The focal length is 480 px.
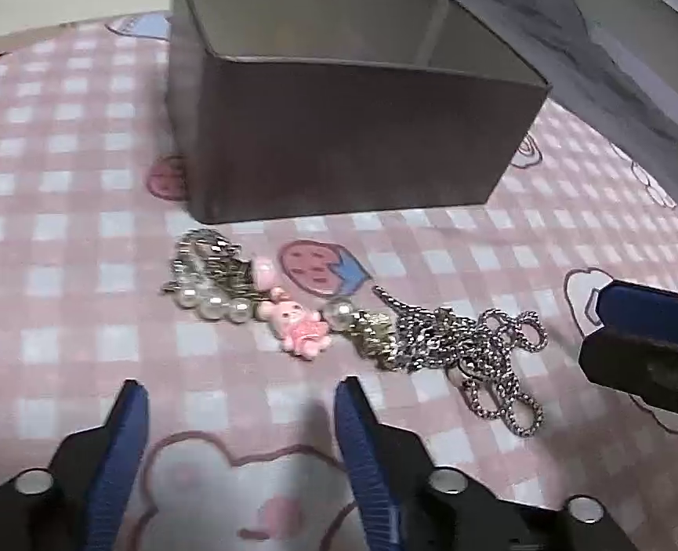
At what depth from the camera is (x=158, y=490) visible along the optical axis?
109 mm

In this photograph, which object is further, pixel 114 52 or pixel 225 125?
pixel 114 52

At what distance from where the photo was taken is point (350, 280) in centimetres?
16.9

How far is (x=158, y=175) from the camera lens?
0.175m

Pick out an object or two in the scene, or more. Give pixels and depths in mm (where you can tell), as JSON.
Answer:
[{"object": "grey metal tin", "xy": [341, 154], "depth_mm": 163}, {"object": "silver ball chain", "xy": [482, 357]}, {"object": "pink charm", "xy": [297, 325], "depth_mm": 149}]

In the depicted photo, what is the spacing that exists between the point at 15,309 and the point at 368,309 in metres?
0.115

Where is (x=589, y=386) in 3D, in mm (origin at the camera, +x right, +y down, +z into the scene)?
(102, 43, 173)

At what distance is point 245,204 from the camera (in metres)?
0.166

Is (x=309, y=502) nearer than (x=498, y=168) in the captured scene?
Yes

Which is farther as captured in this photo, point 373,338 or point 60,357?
point 373,338

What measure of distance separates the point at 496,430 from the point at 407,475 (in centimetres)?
7.7

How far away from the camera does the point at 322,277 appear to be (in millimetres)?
167

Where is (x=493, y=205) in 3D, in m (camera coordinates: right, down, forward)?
(0.075, -0.033, 0.224)

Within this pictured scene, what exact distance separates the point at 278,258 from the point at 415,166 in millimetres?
64

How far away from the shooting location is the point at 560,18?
127.4cm

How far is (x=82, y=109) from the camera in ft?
0.616

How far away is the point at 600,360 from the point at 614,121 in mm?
974

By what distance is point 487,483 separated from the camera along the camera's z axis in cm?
13.7
